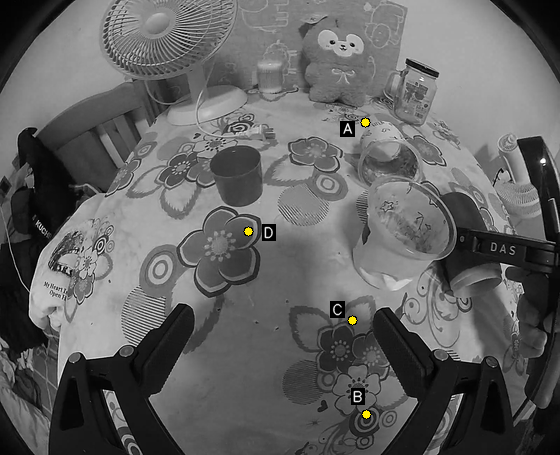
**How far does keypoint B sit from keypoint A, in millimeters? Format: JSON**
{"answer_mm": 424}

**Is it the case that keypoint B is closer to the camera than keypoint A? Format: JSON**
{"answer": true}

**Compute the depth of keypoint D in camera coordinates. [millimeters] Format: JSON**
{"answer_mm": 210}

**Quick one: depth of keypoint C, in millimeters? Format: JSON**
{"answer_mm": 166}

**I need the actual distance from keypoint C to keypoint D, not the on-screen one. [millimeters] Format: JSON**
{"answer_mm": 127}

